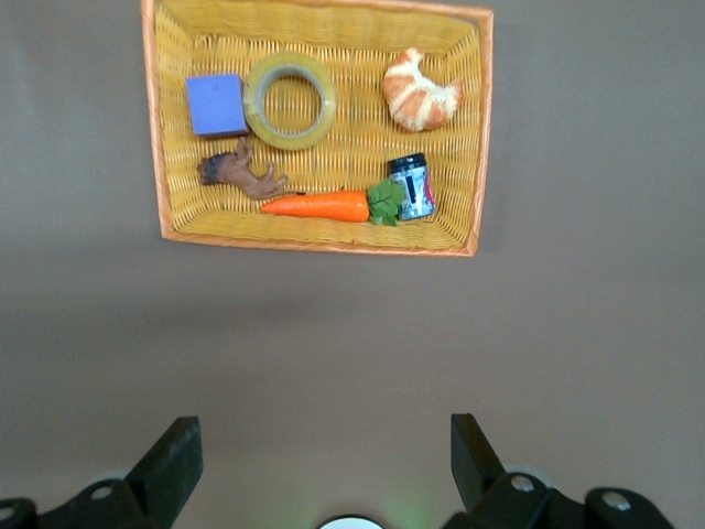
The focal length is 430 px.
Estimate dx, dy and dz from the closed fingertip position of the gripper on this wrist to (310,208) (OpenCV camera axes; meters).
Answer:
(-0.048, -0.135, 0.395)

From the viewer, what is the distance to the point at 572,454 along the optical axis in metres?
0.678

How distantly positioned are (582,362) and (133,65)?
750 millimetres

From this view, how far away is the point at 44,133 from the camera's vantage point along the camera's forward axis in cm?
54.8

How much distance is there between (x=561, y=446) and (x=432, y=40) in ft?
2.068

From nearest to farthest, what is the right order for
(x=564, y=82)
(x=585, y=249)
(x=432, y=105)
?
(x=432, y=105)
(x=564, y=82)
(x=585, y=249)

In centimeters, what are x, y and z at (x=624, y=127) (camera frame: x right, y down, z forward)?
(36.4, -18.8, 57.1)

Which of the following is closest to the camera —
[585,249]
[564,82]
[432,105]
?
[432,105]

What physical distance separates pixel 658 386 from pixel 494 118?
1.600 ft

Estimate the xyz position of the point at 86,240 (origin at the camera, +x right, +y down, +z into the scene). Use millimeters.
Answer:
(-368, -35, 579)

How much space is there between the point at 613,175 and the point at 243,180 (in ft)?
1.641

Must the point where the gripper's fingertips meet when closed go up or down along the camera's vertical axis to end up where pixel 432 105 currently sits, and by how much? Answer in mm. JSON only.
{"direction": "up", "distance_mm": 253}

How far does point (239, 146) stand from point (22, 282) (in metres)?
0.363

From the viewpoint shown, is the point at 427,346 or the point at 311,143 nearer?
the point at 311,143

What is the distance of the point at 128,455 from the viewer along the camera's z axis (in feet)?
2.124

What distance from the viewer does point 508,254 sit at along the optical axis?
0.604m

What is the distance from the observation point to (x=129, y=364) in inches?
24.32

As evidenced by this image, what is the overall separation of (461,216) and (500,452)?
390mm

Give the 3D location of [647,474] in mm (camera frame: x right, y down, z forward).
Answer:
(478, 341, 691)

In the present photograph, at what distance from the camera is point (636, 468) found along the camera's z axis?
687 mm

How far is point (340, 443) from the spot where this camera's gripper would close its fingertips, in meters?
0.536

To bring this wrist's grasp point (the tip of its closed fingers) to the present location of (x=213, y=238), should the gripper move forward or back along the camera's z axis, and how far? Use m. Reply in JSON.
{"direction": "forward", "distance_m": 0.359}

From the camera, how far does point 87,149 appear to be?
1.819 ft

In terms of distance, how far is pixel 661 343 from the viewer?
64.1 centimetres

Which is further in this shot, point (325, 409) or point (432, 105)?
point (325, 409)

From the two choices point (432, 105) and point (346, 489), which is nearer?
point (432, 105)

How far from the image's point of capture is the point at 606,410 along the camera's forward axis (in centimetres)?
66.3
